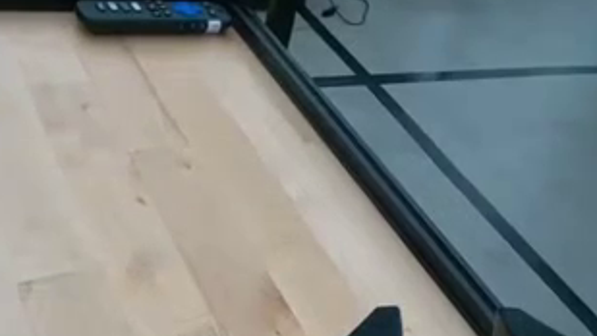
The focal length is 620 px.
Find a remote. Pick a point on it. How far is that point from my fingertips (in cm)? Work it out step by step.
Where the fingertips would meet: pixel (451, 328), depth ≈ 10.9 cm
Remote: pixel (111, 16), depth ≈ 54.6 cm
Forward = object depth - fingertip depth = 54.6 - 10.9 = 43.7 cm
Right of the fingertips ≈ -25.8 cm
Down from the fingertips ≈ -20.0 cm
Total distance = √(forward² + right² + down²) = √(43.7² + (-25.8)² + (-20.0)²) = 54.5 cm
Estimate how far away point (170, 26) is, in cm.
58.0
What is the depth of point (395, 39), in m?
2.76
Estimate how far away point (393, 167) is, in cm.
204.2
